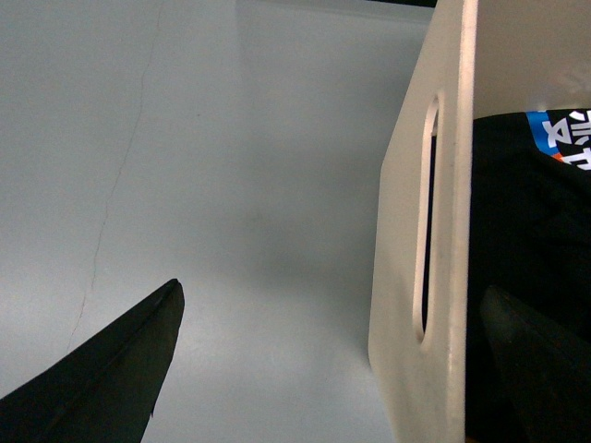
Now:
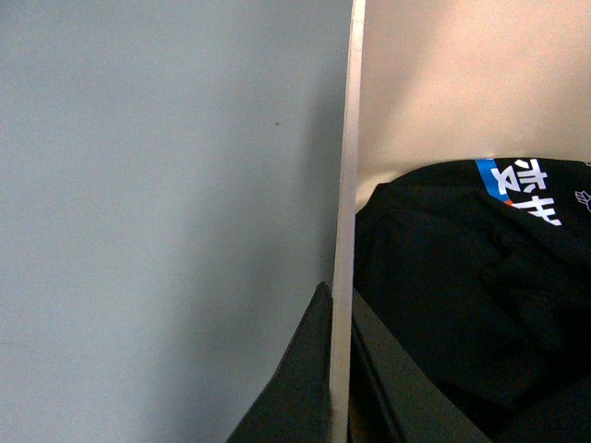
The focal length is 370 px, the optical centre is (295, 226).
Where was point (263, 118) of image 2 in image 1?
[375, 249]
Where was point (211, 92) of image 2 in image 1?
[307, 215]
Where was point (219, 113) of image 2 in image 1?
[319, 243]
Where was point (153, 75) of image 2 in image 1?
[233, 193]
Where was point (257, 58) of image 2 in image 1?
[360, 165]
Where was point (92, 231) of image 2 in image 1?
[182, 401]
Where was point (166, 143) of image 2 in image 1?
[258, 286]
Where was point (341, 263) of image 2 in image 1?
moved
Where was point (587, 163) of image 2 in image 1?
out of view
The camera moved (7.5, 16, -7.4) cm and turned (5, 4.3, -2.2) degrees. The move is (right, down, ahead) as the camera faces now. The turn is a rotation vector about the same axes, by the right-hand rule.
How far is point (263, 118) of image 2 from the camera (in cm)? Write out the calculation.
Same point in image 1: (375, 249)
Lens distortion: small
Without the rotation = (375, 249) rotated by (-5, -4.3, 2.2) degrees = (345, 284)
Parallax in y = 284 - 118 = 166 px
Pixels from centre = 284 - 226 = 58 px
Depth = (focal length * move down - pixels from centre * move ahead) / parallax = (370 * 16 - 58 * (-7.4)) / 166 = (5920 - (-429.2)) / 166 = 6349.2 / 166 = 38.2 cm
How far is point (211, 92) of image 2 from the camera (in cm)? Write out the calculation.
Same point in image 1: (307, 215)
Lens distortion: small
Without the rotation = (307, 215) rotated by (-5, -4.3, 2.2) degrees = (279, 247)
Parallax in y = 247 - 92 = 155 px
Pixels from centre = 247 - 226 = 21 px
Depth = (focal length * move down - pixels from centre * move ahead) / parallax = (370 * 16 - 21 * (-7.4)) / 155 = (5920 - (-155.4)) / 155 = 6075.4 / 155 = 39.2 cm
